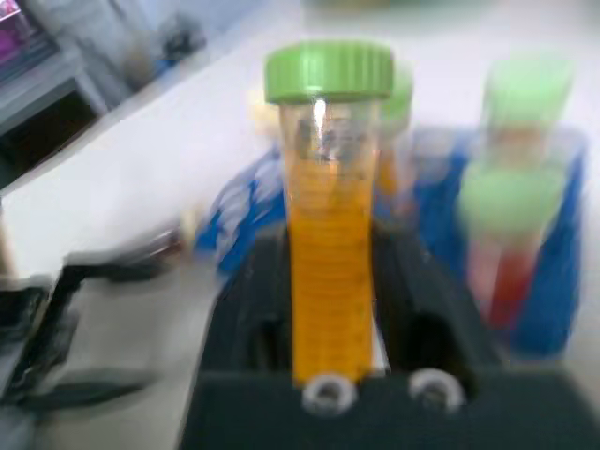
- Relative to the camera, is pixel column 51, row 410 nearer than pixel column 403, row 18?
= Yes.
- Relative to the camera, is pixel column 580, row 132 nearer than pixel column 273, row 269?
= No.
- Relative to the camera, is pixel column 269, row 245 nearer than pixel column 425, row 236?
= Yes.
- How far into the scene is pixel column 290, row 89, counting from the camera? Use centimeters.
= 8.1
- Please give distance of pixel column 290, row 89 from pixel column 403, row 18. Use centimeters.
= 44.9
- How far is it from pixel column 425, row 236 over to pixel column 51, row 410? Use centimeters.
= 22.1
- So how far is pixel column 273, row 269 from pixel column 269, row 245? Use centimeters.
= 1.2
